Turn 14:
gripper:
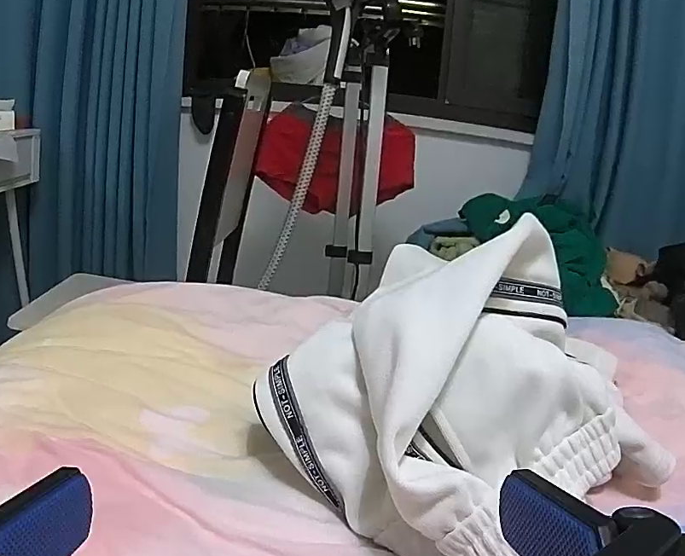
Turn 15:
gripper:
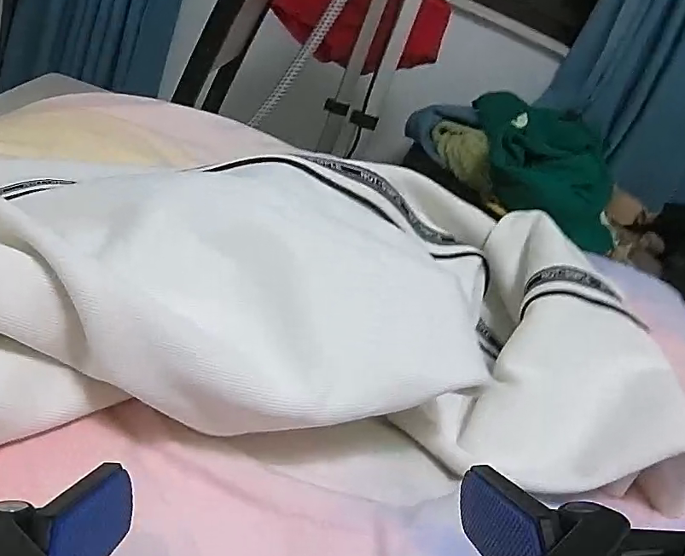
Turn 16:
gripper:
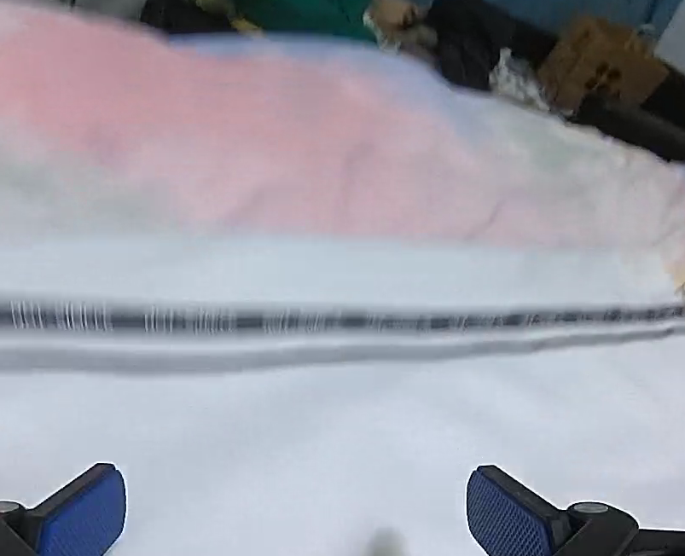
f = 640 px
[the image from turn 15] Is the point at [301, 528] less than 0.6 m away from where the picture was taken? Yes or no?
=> yes
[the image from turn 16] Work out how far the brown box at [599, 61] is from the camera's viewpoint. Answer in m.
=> 1.86 m
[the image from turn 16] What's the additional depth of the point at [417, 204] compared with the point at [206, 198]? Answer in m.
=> 0.10 m
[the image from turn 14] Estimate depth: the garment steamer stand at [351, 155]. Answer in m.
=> 1.54 m
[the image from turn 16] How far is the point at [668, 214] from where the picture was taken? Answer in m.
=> 0.82 m
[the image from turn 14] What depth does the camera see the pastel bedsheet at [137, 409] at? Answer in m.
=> 0.53 m
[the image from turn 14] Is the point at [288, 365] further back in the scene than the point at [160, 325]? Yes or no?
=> no
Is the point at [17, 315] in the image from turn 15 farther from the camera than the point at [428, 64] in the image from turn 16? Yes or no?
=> no
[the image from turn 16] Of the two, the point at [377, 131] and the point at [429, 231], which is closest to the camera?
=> the point at [429, 231]
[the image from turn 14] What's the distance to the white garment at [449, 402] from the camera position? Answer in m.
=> 0.44 m
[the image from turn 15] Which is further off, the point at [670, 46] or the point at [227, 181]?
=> the point at [670, 46]
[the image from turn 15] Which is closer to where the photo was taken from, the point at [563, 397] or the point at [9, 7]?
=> the point at [563, 397]
